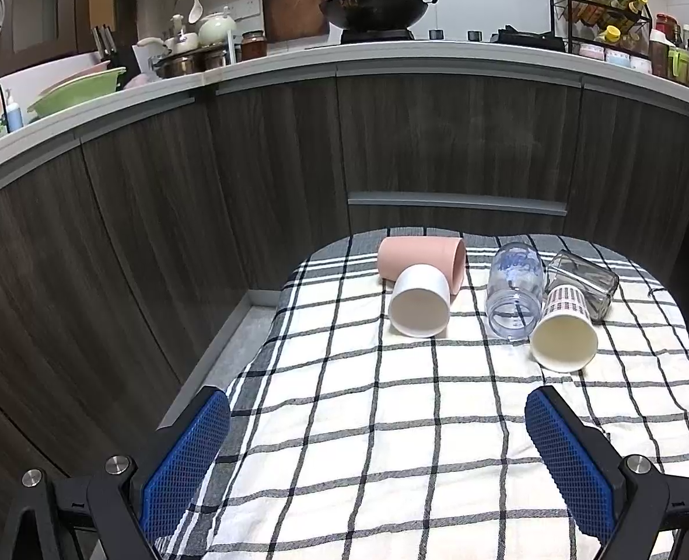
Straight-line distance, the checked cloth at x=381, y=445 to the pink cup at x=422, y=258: 9.2 in.
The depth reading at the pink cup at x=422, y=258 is 17.2 in.
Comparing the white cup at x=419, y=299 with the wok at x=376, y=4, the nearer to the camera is the white cup.
